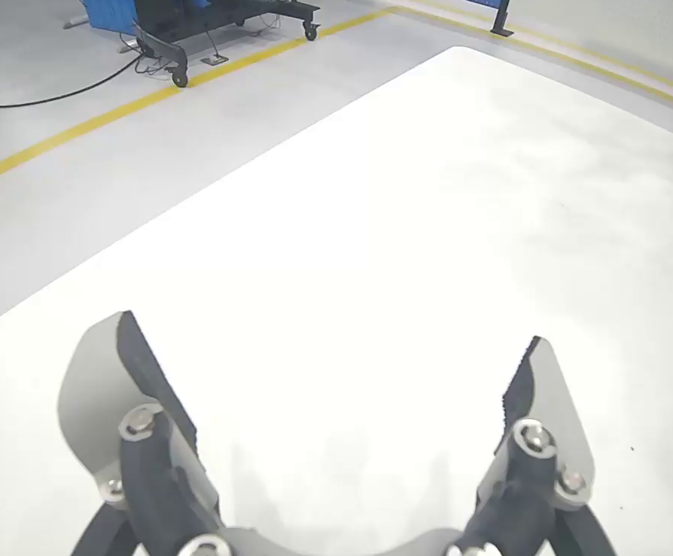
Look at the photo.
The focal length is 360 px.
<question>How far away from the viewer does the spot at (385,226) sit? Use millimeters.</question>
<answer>about 350 mm</answer>
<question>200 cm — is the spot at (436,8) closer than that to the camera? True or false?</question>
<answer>false</answer>
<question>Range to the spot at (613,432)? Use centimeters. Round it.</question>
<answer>about 23 cm</answer>
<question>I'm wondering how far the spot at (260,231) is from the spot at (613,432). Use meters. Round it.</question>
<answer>about 0.32 m</answer>
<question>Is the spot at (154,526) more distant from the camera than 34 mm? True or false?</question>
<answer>true</answer>
